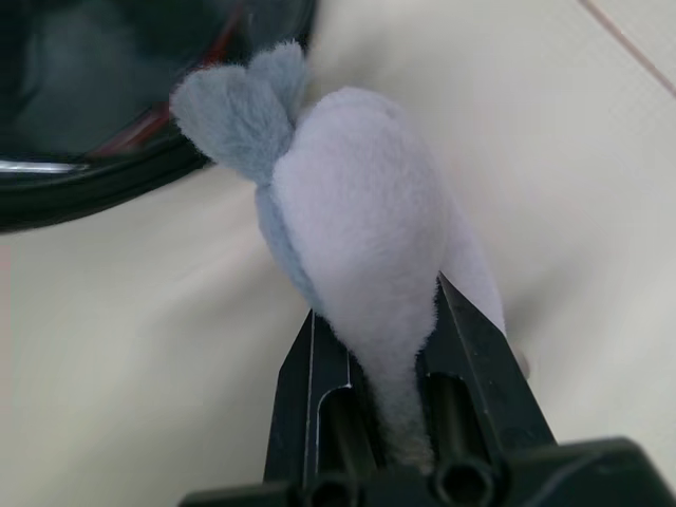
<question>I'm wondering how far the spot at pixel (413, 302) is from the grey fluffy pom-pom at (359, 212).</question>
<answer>about 0.6 in</answer>
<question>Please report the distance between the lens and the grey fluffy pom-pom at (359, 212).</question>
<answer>about 2.5 in</answer>
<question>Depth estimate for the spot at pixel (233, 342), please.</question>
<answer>about 4.3 in</answer>
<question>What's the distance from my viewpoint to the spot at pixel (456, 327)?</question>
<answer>about 2.6 in</answer>
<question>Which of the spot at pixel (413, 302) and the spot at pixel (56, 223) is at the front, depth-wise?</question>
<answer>the spot at pixel (413, 302)</answer>
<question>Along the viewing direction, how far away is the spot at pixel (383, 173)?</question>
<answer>about 2.6 in</answer>
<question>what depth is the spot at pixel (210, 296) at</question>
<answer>about 4.4 in</answer>
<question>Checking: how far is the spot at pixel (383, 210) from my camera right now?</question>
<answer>about 2.5 in</answer>
